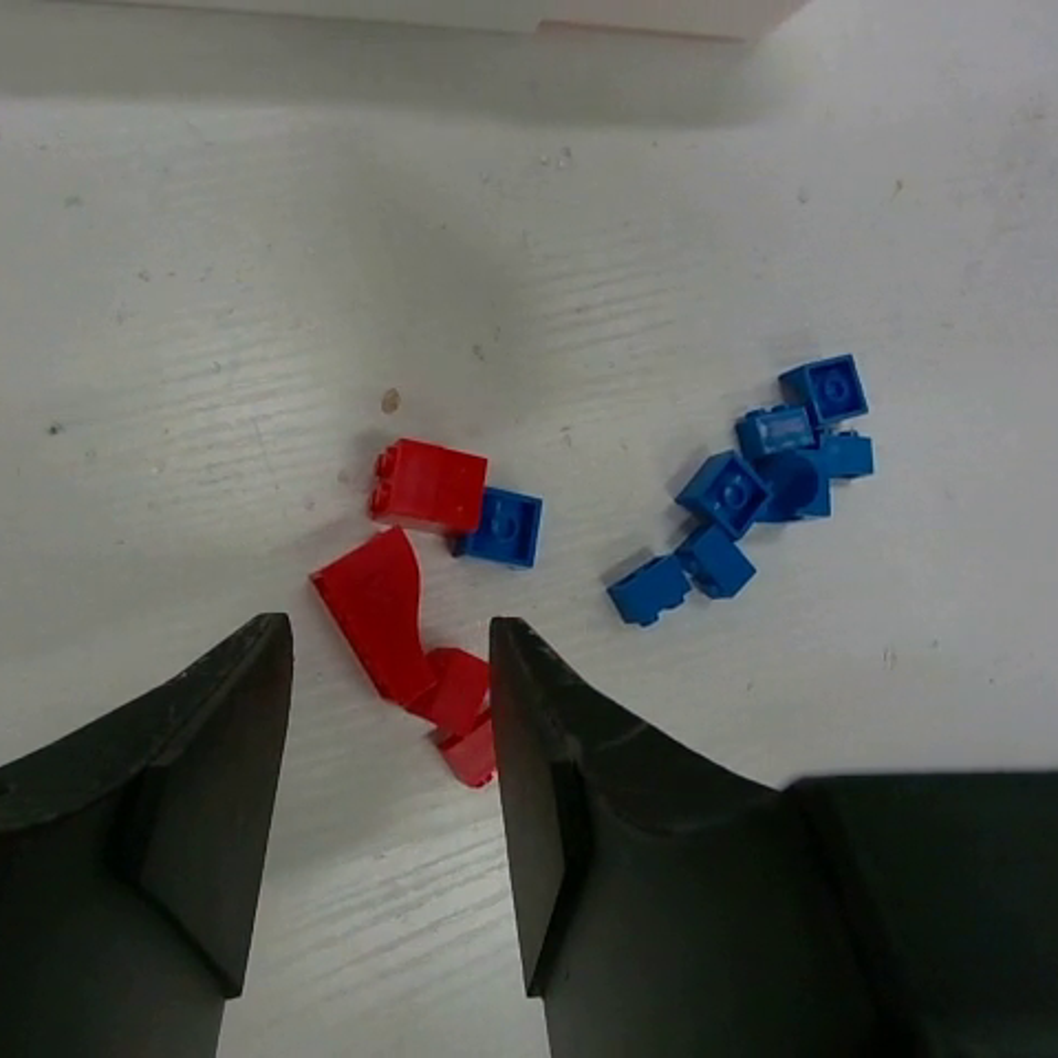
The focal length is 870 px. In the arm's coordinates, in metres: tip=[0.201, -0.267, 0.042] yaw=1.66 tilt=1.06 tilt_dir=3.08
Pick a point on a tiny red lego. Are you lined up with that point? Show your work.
Tiny red lego: at (426, 483)
Going straight down, the gripper lands at: (376, 640)
Gap right in the picture ≈ 0.010 m
Gap up in the picture ≈ 0.031 m
Picture right, in the arm's axes = (cos(yaw), sin(yaw)) = (cos(1.66), sin(1.66)) = (-0.089, 0.996)
Picture up, in the arm's axes = (-sin(yaw), cos(yaw)) = (-0.996, -0.089)
Move = gap right * picture right + gap up * picture up = 0.010 * (-0.089, 0.996) + 0.031 * (-0.996, -0.089) = (-0.032, 0.007) m
New position = tip + move = (0.201, -0.267) + (-0.032, 0.007) = (0.169, -0.260) m
Length of the move = sqrt((-0.032)^2 + 0.007^2) = 0.033 m
Lined up (within 0.02 m)? 0.033 >= 0.02, so no
